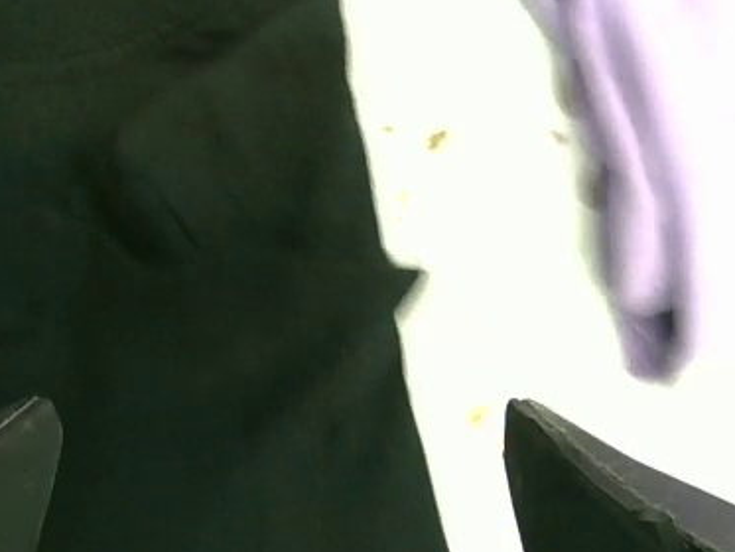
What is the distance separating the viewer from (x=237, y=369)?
23.4 centimetres

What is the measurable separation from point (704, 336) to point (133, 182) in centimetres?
24.4

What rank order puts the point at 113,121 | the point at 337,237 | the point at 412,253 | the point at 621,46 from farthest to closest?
the point at 621,46, the point at 412,253, the point at 337,237, the point at 113,121

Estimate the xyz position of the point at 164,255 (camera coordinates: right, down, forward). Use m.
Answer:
(-0.060, -0.006, 0.223)

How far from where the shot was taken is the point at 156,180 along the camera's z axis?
0.218 meters

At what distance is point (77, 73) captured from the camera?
0.211 m

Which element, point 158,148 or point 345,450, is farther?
point 345,450

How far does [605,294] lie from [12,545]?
11.21 inches

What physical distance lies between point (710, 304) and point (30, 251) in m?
0.268

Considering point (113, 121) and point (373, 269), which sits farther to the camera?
point (373, 269)

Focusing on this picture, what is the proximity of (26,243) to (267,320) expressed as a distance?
0.248ft

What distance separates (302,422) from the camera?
0.248m

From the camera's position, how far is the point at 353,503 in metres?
0.262

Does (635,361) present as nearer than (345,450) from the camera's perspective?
No

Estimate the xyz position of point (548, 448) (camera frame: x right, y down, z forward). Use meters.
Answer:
(0.028, 0.027, 0.120)

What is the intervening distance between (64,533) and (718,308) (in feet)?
0.894

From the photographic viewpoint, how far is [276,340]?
0.795 ft

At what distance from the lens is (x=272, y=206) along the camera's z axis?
24.3cm

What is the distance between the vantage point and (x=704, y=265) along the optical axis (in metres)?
0.323

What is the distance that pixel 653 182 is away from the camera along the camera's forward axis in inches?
12.41

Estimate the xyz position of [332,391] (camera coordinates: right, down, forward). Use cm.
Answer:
(-1.2, 3.8, 25.5)

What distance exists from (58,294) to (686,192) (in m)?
0.243

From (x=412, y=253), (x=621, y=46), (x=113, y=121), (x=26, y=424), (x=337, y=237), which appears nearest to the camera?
(x=26, y=424)
